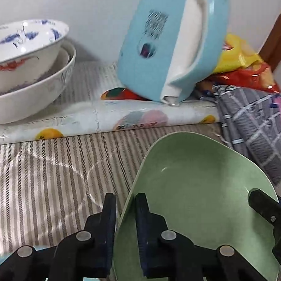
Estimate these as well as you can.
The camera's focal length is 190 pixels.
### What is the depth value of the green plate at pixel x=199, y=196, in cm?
16.1cm

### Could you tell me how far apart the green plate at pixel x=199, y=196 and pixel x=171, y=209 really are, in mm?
31mm

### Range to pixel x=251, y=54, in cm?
34.7cm

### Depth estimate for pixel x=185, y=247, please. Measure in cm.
6.9cm

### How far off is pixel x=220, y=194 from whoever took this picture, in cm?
16.7cm

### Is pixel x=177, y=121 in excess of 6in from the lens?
yes

